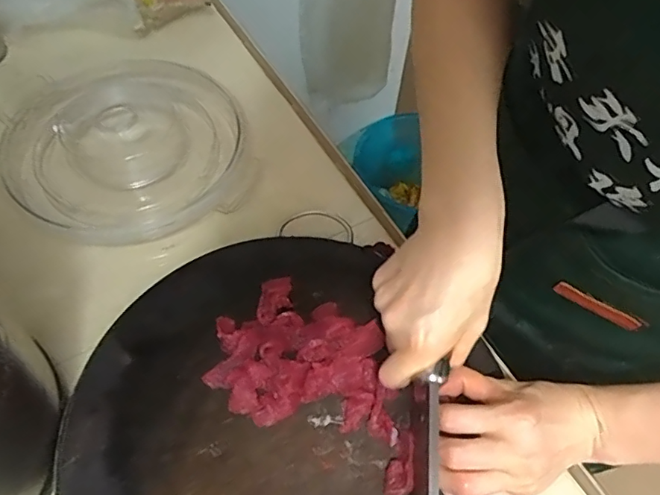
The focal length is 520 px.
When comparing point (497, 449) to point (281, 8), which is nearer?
point (497, 449)

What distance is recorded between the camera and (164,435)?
15.22 inches

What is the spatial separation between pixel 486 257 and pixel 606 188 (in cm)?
8.6

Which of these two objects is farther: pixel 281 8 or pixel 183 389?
pixel 281 8

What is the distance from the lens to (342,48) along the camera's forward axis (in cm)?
97.8

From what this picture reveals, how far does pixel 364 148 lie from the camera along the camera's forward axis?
1.33m

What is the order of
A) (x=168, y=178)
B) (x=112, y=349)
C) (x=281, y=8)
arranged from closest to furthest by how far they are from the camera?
(x=112, y=349) → (x=168, y=178) → (x=281, y=8)

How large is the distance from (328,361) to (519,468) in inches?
6.04

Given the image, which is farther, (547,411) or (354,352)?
(354,352)

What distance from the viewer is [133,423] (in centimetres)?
38.7

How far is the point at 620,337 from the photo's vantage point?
436 mm

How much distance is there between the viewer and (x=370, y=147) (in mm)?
1344

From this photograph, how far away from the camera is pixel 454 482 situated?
1.107ft

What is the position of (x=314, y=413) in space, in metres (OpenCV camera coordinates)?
(-0.012, 0.128, 0.403)

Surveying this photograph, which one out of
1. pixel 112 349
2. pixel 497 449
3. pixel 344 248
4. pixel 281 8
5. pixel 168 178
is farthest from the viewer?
pixel 281 8

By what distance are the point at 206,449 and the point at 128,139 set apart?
1.173 feet

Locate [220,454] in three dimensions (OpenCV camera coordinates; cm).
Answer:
(-8.0, 15.1, 38.2)

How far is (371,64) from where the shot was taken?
104.5cm

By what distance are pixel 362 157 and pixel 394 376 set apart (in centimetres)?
104.3

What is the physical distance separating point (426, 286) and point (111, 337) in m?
0.26

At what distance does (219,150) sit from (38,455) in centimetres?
33.1

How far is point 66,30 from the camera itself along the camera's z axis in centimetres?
66.9

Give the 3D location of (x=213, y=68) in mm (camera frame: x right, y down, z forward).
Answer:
(-172, -264, 770)
